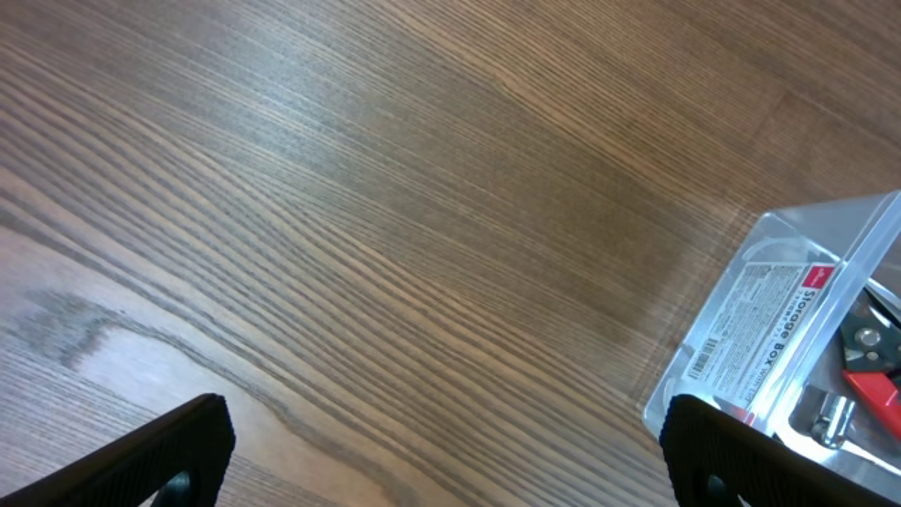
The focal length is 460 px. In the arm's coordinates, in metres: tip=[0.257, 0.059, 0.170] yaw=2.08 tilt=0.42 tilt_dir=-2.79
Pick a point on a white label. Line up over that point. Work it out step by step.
White label: pixel (777, 288)
Where the gripper would land: (429, 298)
Error right in the picture ≈ 0.182 m
Error up in the picture ≈ 0.012 m
Picture right, in the arm's axes = (cos(yaw), sin(yaw)) = (cos(2.08), sin(2.08)) = (-0.487, 0.873)
Picture up, in the arm's axes = (-sin(yaw), cos(yaw)) = (-0.873, -0.487)
Move = error right × picture right + error up × picture up = 0.182 × (-0.487, 0.873) + 0.012 × (-0.873, -0.487) = (-0.099, 0.153) m
Goal = tip + move = (0.257, 0.059) + (-0.099, 0.153) = (0.158, 0.212) m
Distance to move = √((-0.099)² + 0.153²) = 0.182 m
Already lined up (within 0.02 m)? 0.182 ≥ 0.02, so no
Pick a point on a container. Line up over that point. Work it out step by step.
Container: pixel (755, 361)
Where the gripper would land: (429, 298)
Error right in the picture ≈ 0.160 m
Error up in the picture ≈ -0.023 m
Picture right, in the arm's axes = (cos(yaw), sin(yaw)) = (cos(2.08), sin(2.08)) = (-0.487, 0.873)
Picture up, in the arm's axes = (-sin(yaw), cos(yaw)) = (-0.873, -0.487)
Move = error right × picture right + error up × picture up = 0.160 × (-0.487, 0.873) + (-0.023) × (-0.873, -0.487) = (-0.058, 0.151) m
Goal = tip + move = (0.257, 0.059) + (-0.058, 0.151) = (0.199, 0.210) m
Distance to move = √((-0.058)² + 0.151²) = 0.162 m
Already lined up (within 0.02 m)? 0.162 ≥ 0.02, so no
